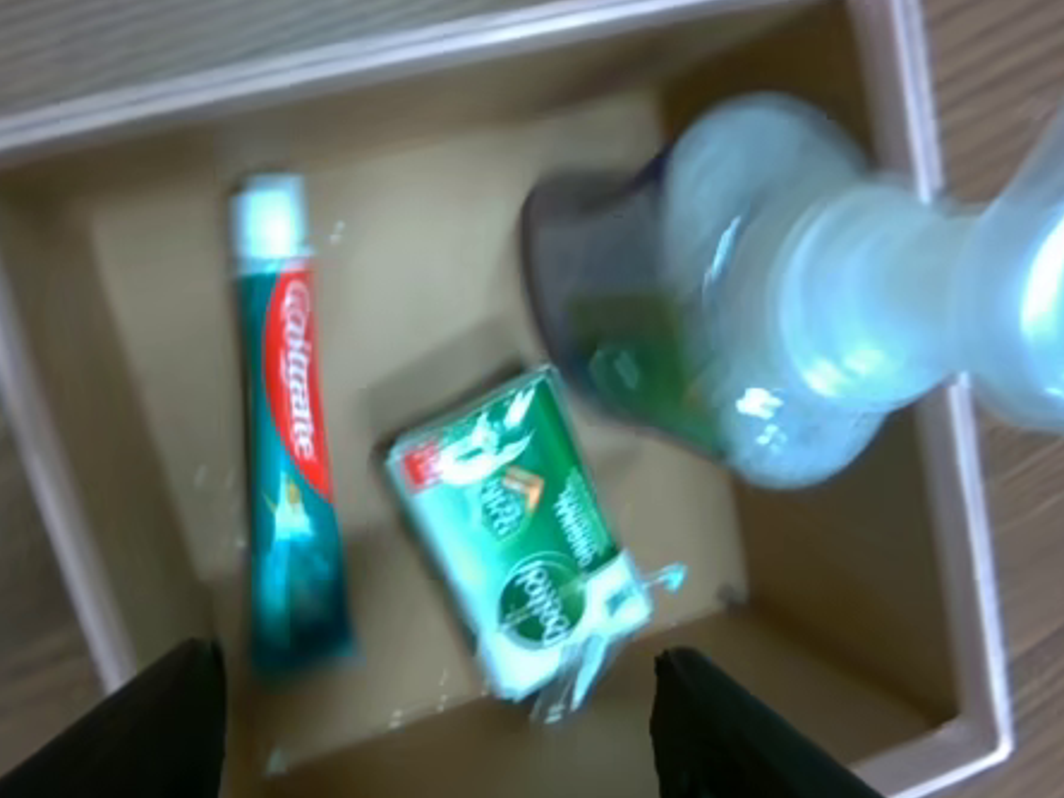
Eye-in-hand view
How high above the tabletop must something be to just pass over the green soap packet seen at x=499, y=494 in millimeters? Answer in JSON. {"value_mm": 33}
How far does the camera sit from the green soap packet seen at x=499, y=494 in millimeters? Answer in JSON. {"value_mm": 230}
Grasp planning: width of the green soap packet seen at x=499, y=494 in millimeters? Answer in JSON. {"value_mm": 50}
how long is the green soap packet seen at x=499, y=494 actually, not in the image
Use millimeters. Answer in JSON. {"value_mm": 92}
